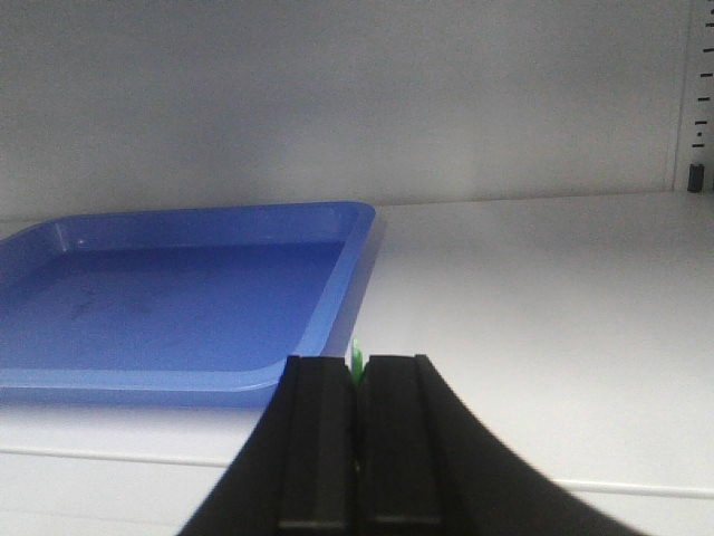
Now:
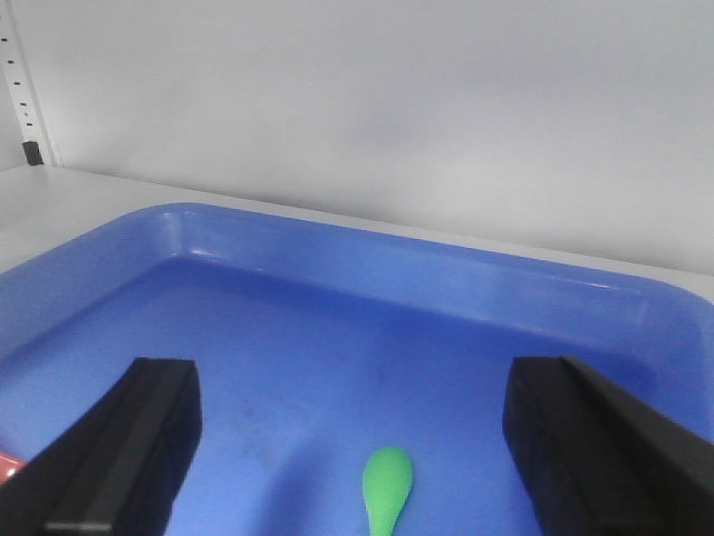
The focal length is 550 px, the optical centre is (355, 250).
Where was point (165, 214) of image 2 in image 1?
[52, 225]
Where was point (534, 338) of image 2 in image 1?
[293, 244]
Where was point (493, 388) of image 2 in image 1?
[266, 266]
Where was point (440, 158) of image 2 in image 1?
[237, 162]
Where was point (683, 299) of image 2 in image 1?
[356, 204]
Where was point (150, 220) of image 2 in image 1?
[42, 229]
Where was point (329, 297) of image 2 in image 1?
[174, 251]
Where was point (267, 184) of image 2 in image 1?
[124, 204]
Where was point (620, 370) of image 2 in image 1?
[333, 246]
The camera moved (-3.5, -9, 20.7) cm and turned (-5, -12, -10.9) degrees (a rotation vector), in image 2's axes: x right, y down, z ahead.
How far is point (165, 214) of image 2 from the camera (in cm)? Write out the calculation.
Same point in image 1: (52, 225)
Lens distortion: small
With the camera's turn undone = (52, 225) rotated by (5, 12, 10.9) degrees = (199, 138)
Shift in y = 138 - 214 = -76 px
Pixels from centre = 138 - 250 = -112 px
Depth = (focal length · move down - pixels from centre · move ahead) / shift = (550 · (-9) - (-112) · 20.7) / (-76) = (-4950 - (-2318.4)) / (-76) = -2631.6 / (-76) = 34.6 cm
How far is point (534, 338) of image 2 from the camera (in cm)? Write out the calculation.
Same point in image 1: (293, 244)
Lens distortion: small
With the camera's turn undone = (293, 244) rotated by (5, 12, 10.9) degrees = (415, 195)
Shift in y = 195 - 338 = -143 px
Pixels from centre = 195 - 250 = -55 px
Depth = (focal length · move down - pixels from centre · move ahead) / shift = (550 · (-9) - (-55) · 20.7) / (-143) = (-4950 - (-1138.5)) / (-143) = -3811.5 / (-143) = 26.7 cm
